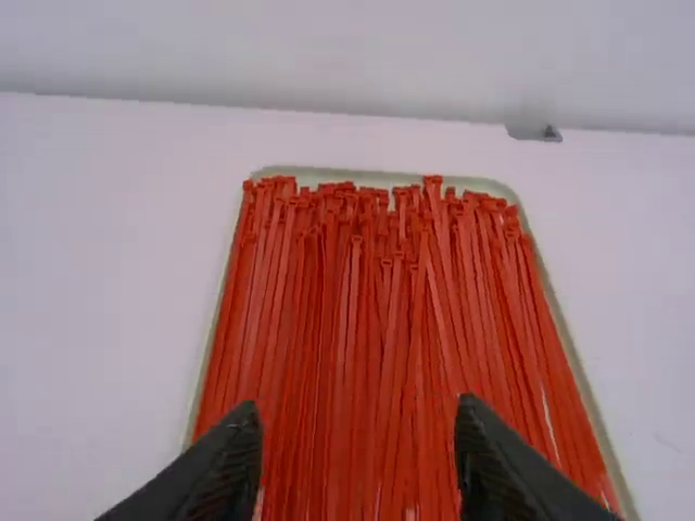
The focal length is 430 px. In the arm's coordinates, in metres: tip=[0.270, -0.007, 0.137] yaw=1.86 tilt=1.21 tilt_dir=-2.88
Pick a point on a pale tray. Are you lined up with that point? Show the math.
Pale tray: pixel (219, 288)
Where the gripper would land if lowered straight down: below the image
Error right in the image ≈ -0.091 m
Error up in the image ≈ 0.164 m
Image right, in the arm's axes = (cos(yaw), sin(yaw)) = (cos(1.86), sin(1.86)) = (-0.285, 0.958)
Image up, in the arm's axes = (-sin(yaw), cos(yaw)) = (-0.958, -0.285)
Move = error right × image right + error up × image up = -0.091 × (-0.285, 0.958) + 0.164 × (-0.958, -0.285) = (-0.131, -0.134) m
Goal = tip + move = (0.270, -0.007) + (-0.131, -0.134) = (0.139, -0.141) m
Distance to move = √((-0.131)² + (-0.134)²) = 0.187 m
Lined up (within 0.02 m)? 0.187 ≥ 0.02, so no
